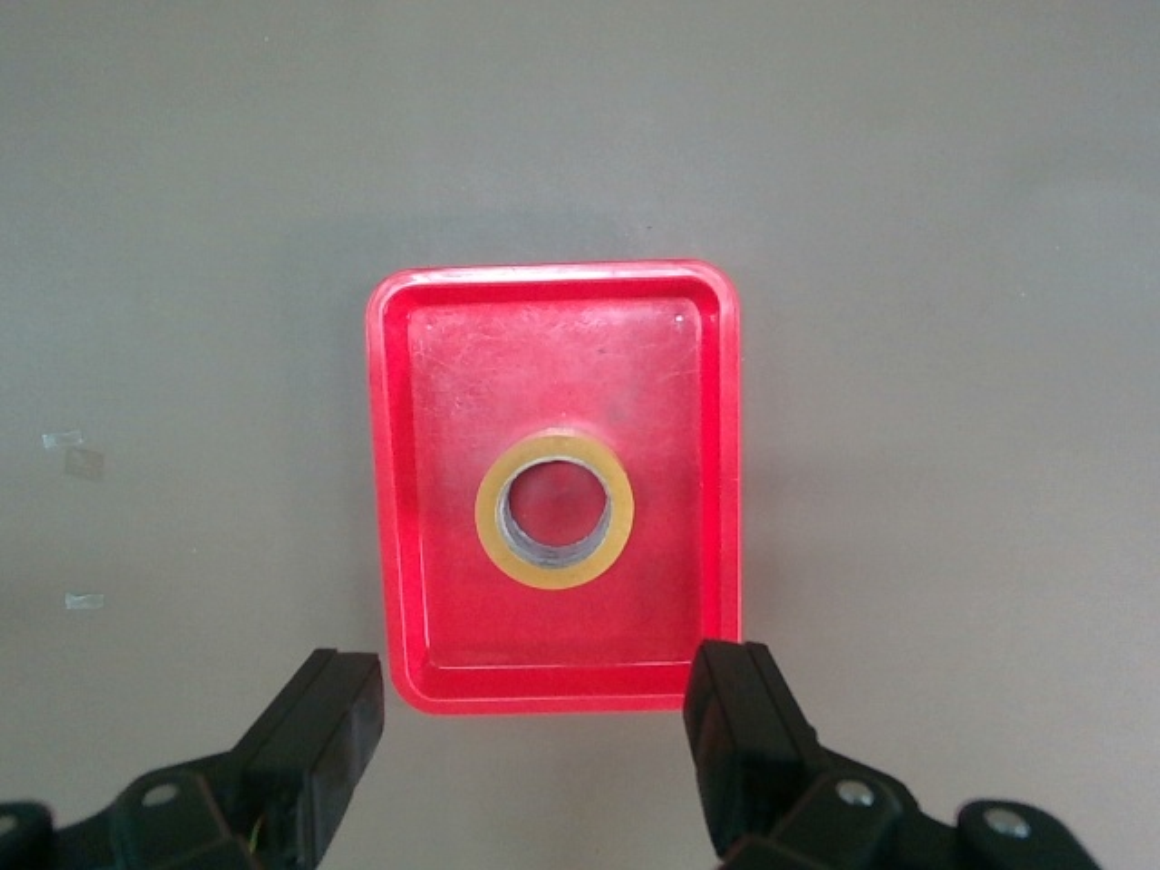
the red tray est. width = 26.4 cm.
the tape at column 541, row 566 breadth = 11.0 cm.
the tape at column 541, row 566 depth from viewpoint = 49.8 cm.
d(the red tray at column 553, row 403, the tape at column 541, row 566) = 12.2 cm.
